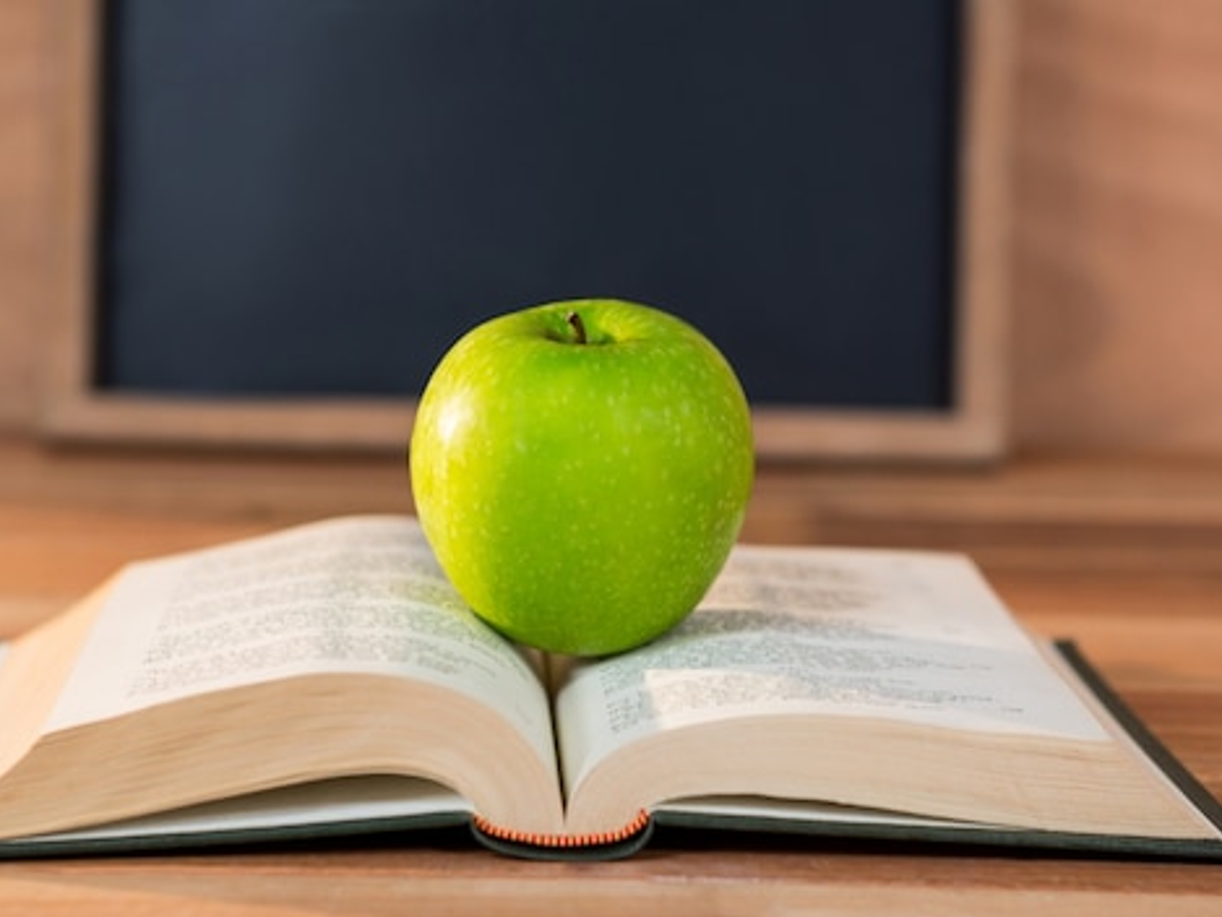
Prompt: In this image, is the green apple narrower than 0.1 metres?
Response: Yes

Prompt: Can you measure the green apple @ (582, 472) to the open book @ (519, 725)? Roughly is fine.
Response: Roughly 0.06 metres.

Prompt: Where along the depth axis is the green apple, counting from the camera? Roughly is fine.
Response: Roughly 0.72 metres from the viewpoint.

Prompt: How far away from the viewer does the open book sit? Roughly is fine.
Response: Around 0.69 metres.

